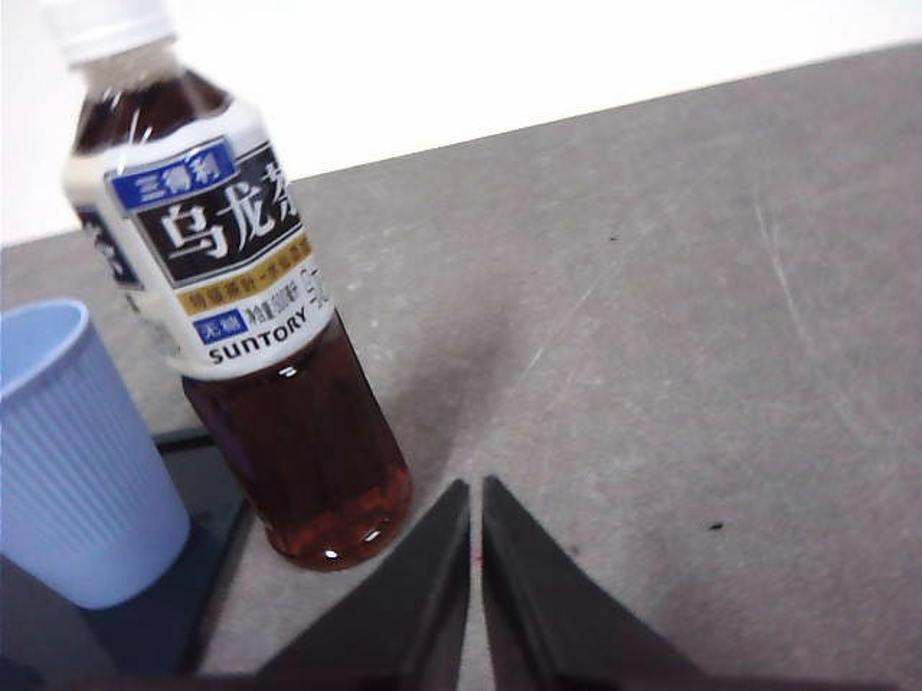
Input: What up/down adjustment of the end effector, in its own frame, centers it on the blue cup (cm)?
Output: down: 8.0
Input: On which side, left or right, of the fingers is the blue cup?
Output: left
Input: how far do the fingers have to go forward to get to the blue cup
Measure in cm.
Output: 10.4
